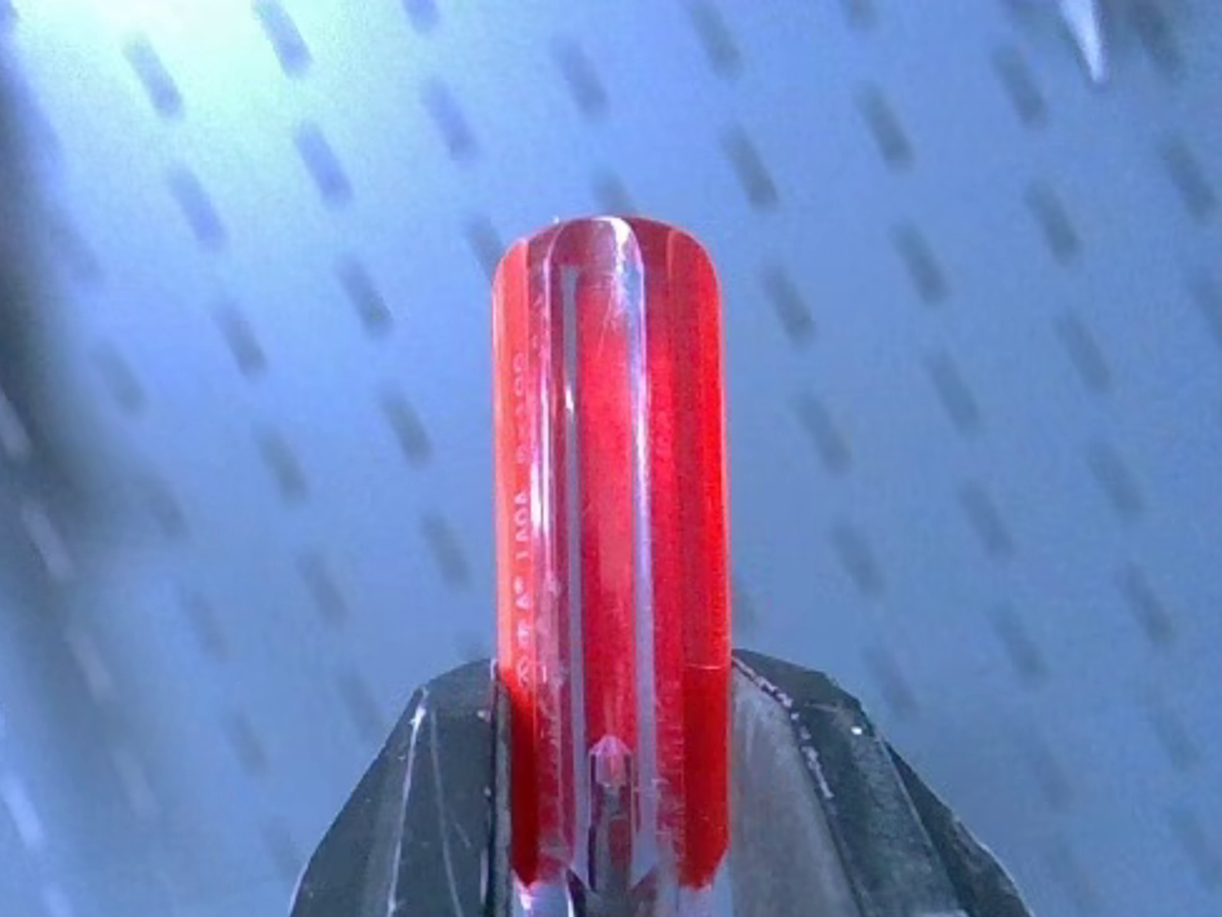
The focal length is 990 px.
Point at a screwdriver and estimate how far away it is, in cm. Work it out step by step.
Position in the image: (607, 301)
Edge pixels: (504, 682), (727, 675)
Span in the image = sqrt((727 - 504)^2 + (682 - 675)^2) = 223 px
True span ≈ 2.1 cm
Depth = focal length * true span / span in the image = 990 * 2.1 / 223 = 9.3 cm
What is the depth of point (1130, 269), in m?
0.180
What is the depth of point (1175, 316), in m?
0.180
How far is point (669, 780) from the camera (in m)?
0.093
